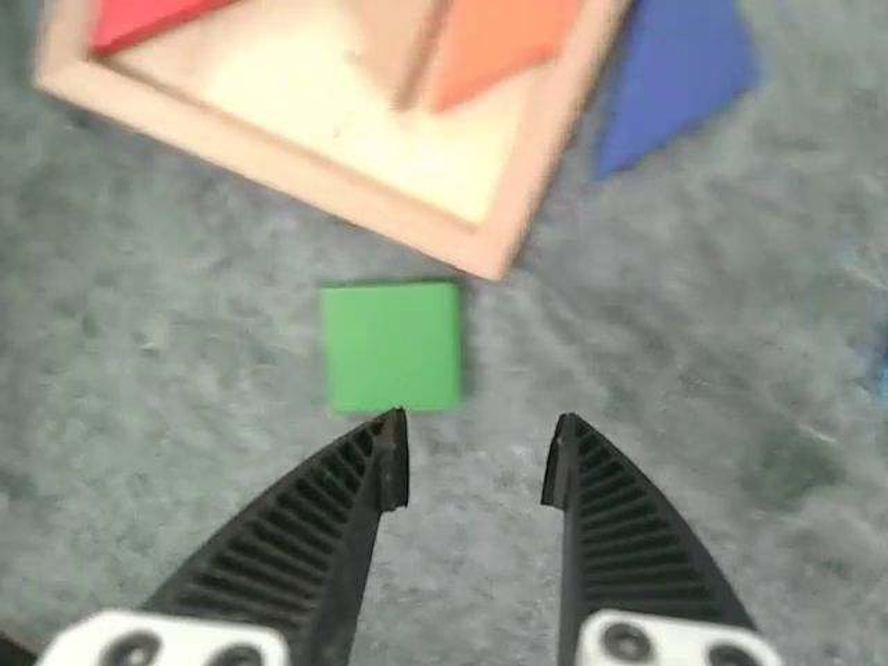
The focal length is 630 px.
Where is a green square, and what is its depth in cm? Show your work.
Pixel: (391, 348)
Edges: (322, 347), (465, 343)
Size in pixels = √((465 − 322)² + (347 − 343)²) = 143 px
Physical size ≈ 4.0 cm
Depth = focal length × physical size ÷ size in pixels = 630 × 4.0 ÷ 143 = 17.6 cm
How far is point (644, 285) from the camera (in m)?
0.178
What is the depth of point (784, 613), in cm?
20.7
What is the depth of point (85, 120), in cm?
16.2
